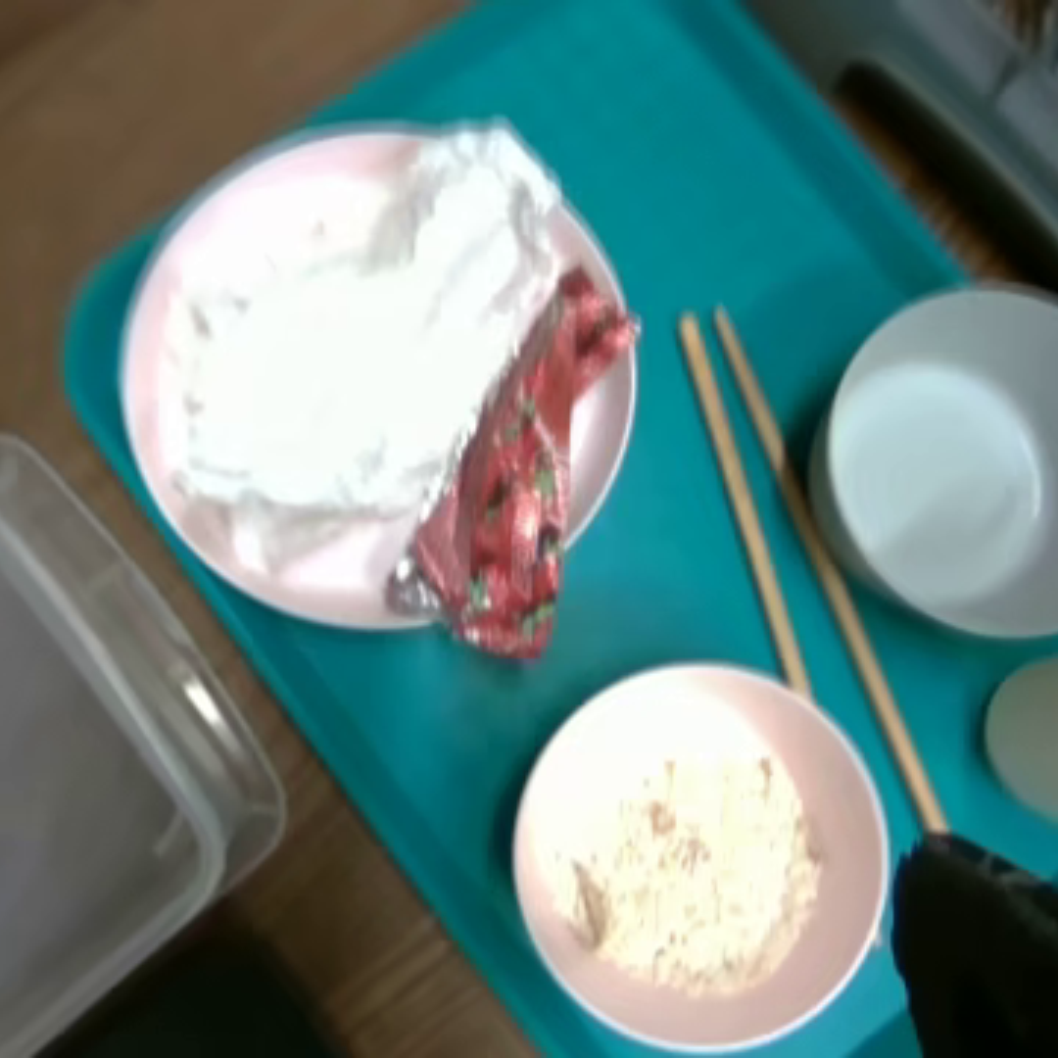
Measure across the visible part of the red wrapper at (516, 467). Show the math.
Actual span ≈ 13.3 cm
Opposite edges: (467, 639), (573, 272)
Apparent span = √((573 - 467)² + (639 - 272)²) = 382 px
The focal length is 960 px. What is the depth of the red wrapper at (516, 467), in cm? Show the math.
Depth = focal length × actual span / apparent span = 960 × 13.3 / 382 = 33.4 cm
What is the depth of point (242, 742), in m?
0.344
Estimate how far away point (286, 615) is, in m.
0.355
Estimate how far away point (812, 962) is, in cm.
31.7
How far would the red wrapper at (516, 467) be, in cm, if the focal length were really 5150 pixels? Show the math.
Depth = focal length × actual span / apparent span = 5150 × 13.3 / 382 = 179.3 cm
